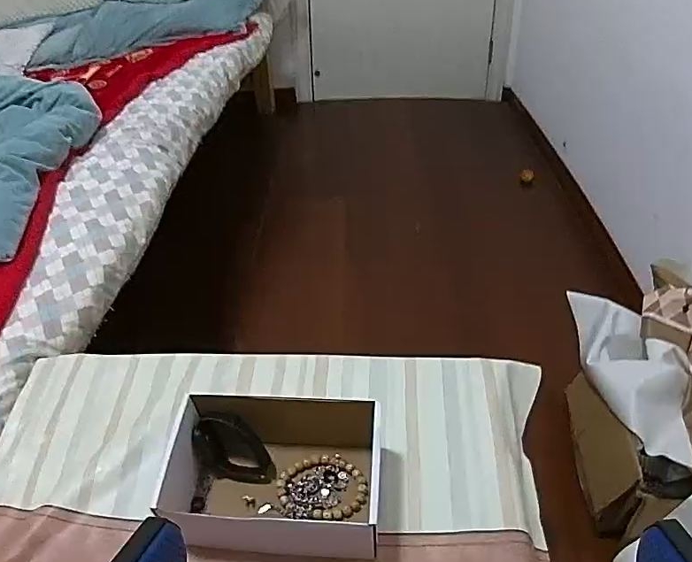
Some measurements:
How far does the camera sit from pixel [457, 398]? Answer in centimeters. Roughly 54.7 centimeters
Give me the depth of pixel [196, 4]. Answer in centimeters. Roughly 178.1 centimeters
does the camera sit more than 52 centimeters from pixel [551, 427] Yes
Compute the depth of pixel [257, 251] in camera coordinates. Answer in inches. Roughly 60.0 inches
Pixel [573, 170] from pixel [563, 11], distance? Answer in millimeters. Roughly 576 millimeters
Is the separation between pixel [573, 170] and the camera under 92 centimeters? No
